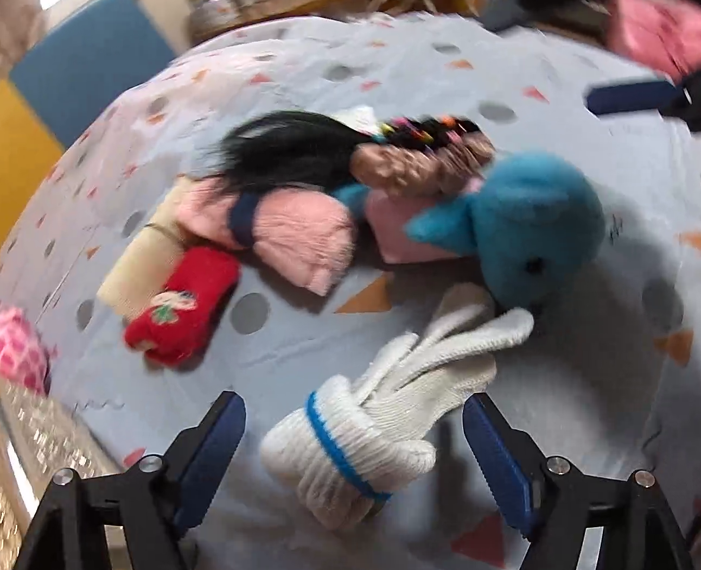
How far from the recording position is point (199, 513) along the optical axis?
0.064 m

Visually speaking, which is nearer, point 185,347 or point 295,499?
point 295,499

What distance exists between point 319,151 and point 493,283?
0.110 metres

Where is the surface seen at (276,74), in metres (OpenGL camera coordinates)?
(-0.085, 0.244, -0.324)

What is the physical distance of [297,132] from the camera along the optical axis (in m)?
0.171

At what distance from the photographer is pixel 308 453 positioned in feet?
0.351

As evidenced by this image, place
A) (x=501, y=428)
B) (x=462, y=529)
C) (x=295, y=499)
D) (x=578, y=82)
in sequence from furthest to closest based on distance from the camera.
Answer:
1. (x=578, y=82)
2. (x=295, y=499)
3. (x=462, y=529)
4. (x=501, y=428)

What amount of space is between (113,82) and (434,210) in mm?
856

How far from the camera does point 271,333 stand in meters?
0.182

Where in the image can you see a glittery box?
(20,447)

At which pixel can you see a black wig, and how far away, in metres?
(291, 149), 0.167 metres

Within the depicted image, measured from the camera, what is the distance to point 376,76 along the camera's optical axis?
0.989ft

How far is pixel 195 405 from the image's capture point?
16.8 cm

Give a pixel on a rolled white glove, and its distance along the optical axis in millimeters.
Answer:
[356, 447], 102 millimeters

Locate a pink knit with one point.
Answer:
(297, 241)

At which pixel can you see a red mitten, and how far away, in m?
(183,301), 0.173 m

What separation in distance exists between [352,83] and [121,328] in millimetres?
315

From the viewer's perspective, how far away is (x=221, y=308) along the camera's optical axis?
20.0 cm

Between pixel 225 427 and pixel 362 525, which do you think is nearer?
pixel 225 427

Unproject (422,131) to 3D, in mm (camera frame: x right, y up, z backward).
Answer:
(38, 82, -162)

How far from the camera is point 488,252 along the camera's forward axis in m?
0.133

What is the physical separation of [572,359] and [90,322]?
348 millimetres
